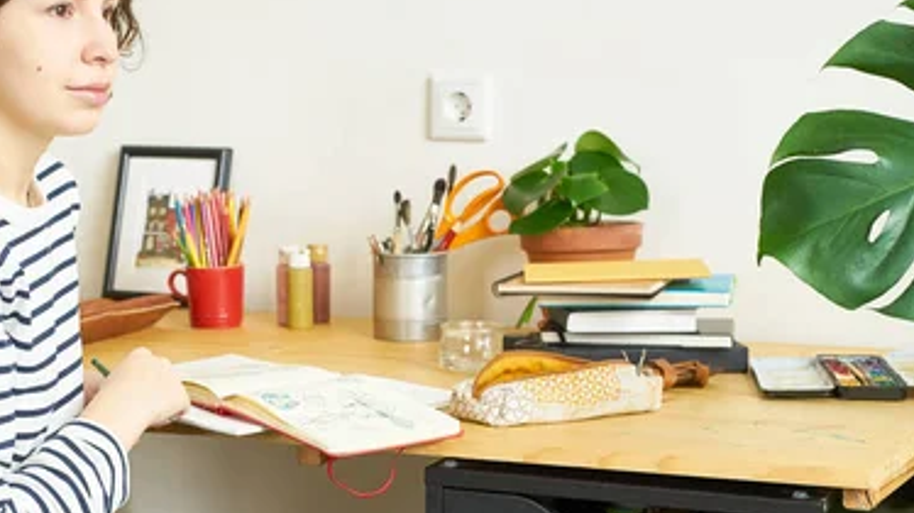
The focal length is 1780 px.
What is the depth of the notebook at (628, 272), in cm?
180.3
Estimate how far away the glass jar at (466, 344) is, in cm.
186.1
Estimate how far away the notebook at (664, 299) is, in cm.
180.2
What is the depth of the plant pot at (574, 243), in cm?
192.9
